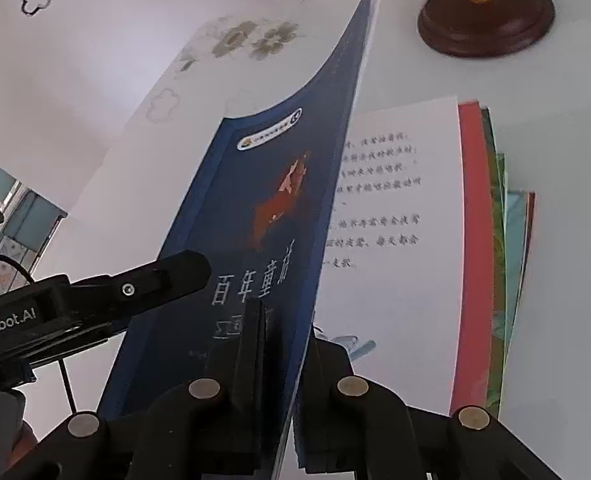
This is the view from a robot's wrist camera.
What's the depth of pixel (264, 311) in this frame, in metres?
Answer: 0.116
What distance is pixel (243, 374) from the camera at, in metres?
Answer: 0.089
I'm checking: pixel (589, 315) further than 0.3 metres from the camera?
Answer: No.
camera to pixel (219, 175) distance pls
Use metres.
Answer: 0.220
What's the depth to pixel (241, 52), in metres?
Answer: 0.508
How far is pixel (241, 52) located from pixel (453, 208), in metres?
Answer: 0.444
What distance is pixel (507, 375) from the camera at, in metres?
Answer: 0.172
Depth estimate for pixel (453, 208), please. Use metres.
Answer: 0.177
